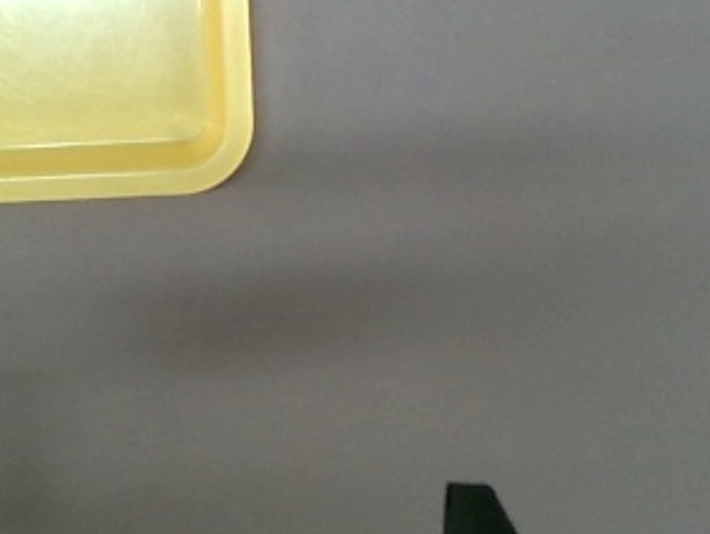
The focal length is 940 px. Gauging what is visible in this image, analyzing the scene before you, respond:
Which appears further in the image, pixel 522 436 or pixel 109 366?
pixel 522 436

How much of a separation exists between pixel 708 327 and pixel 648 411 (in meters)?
0.059

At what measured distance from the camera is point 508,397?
557 millimetres

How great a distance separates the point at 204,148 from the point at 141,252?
71 mm

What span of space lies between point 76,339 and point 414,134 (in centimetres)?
21.8

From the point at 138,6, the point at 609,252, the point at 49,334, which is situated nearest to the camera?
the point at 138,6

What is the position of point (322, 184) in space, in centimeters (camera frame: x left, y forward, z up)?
(1.9, 51.2, 4.5)

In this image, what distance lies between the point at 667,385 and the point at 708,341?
34 mm

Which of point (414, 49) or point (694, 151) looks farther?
point (694, 151)

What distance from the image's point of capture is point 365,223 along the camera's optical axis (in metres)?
0.521

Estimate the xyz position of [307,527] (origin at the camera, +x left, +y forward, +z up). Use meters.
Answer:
(0.029, 0.558, -0.149)

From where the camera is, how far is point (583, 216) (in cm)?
53.9

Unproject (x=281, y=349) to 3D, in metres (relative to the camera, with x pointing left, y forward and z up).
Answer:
(0.042, 0.530, -0.045)

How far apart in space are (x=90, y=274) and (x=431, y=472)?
8.88 inches

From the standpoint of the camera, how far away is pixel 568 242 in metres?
0.541

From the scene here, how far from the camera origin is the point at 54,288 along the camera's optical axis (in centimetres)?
50.3

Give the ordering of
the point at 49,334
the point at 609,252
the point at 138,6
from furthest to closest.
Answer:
the point at 609,252 → the point at 49,334 → the point at 138,6

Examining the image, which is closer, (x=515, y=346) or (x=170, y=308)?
(x=170, y=308)

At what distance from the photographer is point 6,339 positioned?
505mm

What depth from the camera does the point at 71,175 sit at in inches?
18.41

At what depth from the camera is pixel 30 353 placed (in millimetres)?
510

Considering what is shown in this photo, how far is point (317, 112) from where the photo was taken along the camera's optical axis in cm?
50.2

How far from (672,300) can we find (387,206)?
173mm
